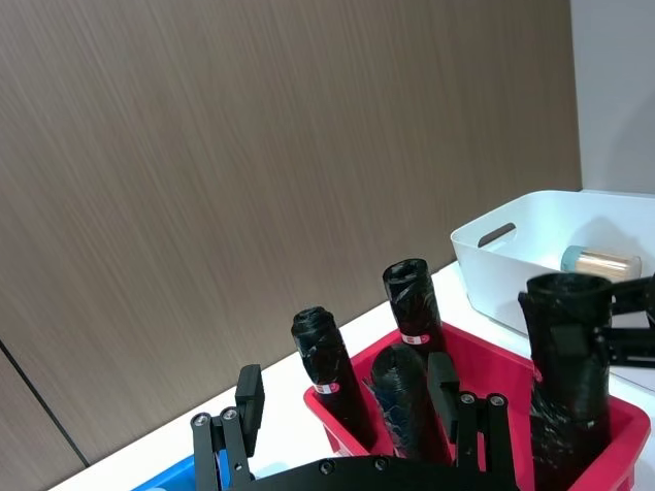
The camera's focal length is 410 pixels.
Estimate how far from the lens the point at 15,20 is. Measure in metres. 0.397 m from the camera.
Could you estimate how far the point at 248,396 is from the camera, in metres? The depth is 0.171 m.
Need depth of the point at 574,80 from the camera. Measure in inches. I'd say 30.2 in.
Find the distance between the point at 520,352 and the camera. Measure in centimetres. About 47.8 cm.
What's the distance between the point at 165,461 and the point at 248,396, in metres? Roughly 0.397 m in a straight line.
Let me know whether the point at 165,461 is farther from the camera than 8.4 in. yes
